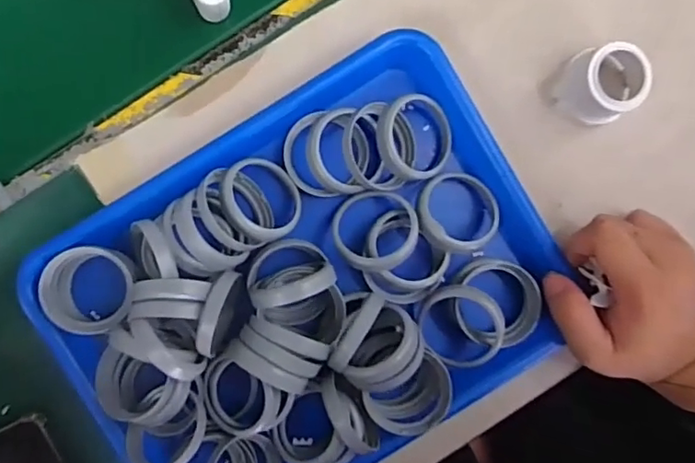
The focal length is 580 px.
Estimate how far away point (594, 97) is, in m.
0.39
